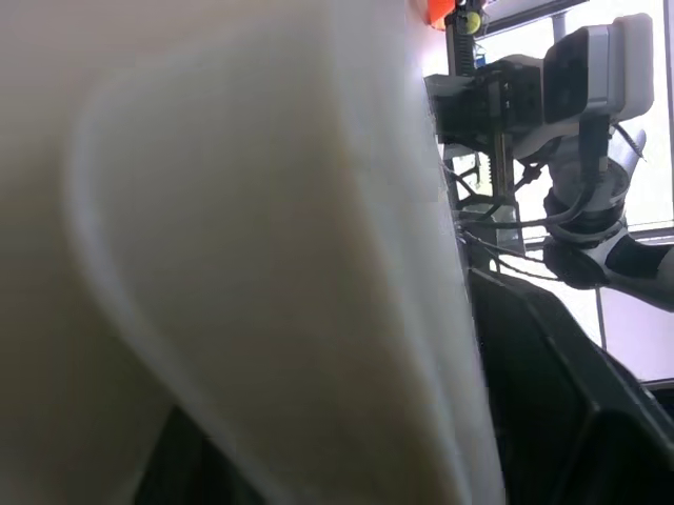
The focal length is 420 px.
So how far away from us is point (268, 173) in this picture?
[A] 0.13 m [B] 0.21 m [C] 0.08 m [D] 0.05 m
[C]
Could you check which is nearer to the camera, point (348, 187) or point (663, 250)?
[A] point (348, 187) [B] point (663, 250)
[A]
What is the distance between the camera and point (318, 188)?
[A] 0.07 m [B] 0.13 m
[A]
Who's closer to the camera, point (542, 303) or point (607, 253)?
[A] point (607, 253) [B] point (542, 303)
[B]
Does the gap between the lens and point (556, 274) exceed 0.2 m?
[A] Yes [B] No
[A]
